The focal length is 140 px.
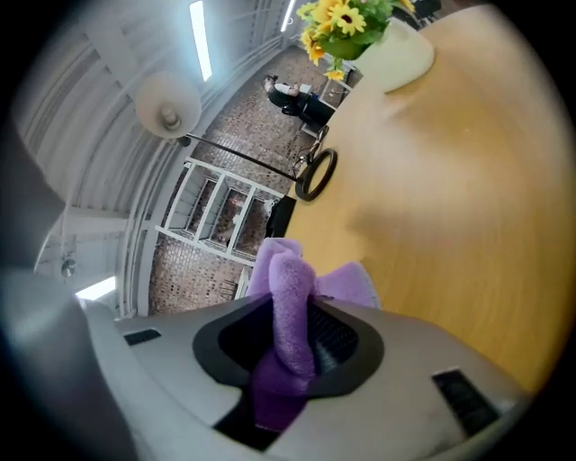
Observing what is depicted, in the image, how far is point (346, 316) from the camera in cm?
6.7

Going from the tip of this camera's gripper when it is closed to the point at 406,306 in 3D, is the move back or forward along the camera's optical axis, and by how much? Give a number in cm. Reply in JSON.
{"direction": "back", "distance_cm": 3.8}

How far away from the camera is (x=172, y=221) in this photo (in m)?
1.415

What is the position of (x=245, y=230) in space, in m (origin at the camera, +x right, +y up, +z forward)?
(-0.730, -0.062, 2.220)

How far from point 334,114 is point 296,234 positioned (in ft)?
1.481

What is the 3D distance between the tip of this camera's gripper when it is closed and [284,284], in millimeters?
15

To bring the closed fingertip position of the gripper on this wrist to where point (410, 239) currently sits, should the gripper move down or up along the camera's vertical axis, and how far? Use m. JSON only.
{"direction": "up", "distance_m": 0.043}

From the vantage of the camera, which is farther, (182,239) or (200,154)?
(200,154)

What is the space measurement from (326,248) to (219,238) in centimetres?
227.4

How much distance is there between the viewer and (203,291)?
207.0cm

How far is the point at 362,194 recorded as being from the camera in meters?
0.158

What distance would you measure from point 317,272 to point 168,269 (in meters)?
2.869

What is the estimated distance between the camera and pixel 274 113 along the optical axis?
2320 millimetres

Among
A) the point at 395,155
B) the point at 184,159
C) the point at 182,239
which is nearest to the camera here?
the point at 395,155

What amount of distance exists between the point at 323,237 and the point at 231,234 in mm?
2199

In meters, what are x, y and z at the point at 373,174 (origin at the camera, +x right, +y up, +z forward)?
(0.105, 0.065, 0.148)

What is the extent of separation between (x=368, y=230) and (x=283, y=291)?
103 millimetres

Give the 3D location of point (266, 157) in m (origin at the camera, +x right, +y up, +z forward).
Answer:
(-0.400, 1.263, 2.308)

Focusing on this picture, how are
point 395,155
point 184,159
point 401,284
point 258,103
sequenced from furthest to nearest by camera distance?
point 258,103 → point 184,159 → point 395,155 → point 401,284

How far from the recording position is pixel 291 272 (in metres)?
0.099

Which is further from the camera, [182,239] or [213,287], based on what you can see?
[213,287]

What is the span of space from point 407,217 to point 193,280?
279.5cm

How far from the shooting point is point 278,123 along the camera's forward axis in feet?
7.682

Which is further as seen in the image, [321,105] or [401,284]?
[321,105]

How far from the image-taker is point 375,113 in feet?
0.550

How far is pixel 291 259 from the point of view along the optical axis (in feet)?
0.341

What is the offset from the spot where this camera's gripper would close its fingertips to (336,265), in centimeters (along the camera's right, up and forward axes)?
(6.5, 0.5, 5.2)
